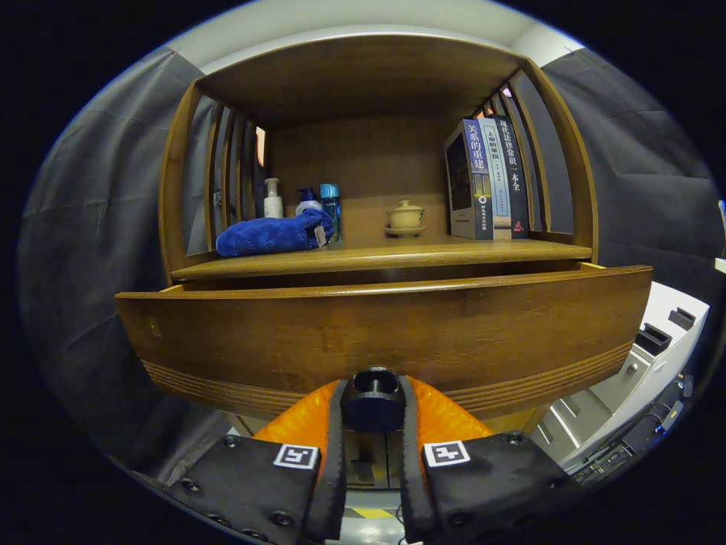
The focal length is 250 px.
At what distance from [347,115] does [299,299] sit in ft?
2.07

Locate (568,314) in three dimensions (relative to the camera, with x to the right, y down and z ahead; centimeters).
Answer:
(14.7, 3.3, 13.0)

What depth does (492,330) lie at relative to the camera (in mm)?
134

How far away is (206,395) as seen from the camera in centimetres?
15.7

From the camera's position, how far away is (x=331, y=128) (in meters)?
0.56

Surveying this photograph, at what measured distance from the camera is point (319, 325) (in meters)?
0.14

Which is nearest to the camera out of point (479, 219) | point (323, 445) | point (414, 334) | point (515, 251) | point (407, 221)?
point (323, 445)

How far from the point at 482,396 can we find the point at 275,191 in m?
0.60

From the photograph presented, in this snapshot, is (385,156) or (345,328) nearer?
(345,328)

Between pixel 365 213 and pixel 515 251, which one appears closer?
pixel 515 251

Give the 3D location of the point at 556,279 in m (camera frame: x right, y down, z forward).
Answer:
(0.127, 0.004, 0.127)

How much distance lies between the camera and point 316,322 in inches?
5.51

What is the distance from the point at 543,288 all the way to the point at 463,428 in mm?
111

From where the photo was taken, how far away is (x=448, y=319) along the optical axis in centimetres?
13.5

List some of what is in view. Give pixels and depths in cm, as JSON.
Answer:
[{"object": "dark round knob", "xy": [373, 397], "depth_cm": 10.2}, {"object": "folded blue towel", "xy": [274, 234], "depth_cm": 36.5}, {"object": "countertop", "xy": [412, 256], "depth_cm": 22.9}]

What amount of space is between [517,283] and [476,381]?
3.19 inches

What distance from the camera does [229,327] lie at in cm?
14.6

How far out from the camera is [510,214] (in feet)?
1.17
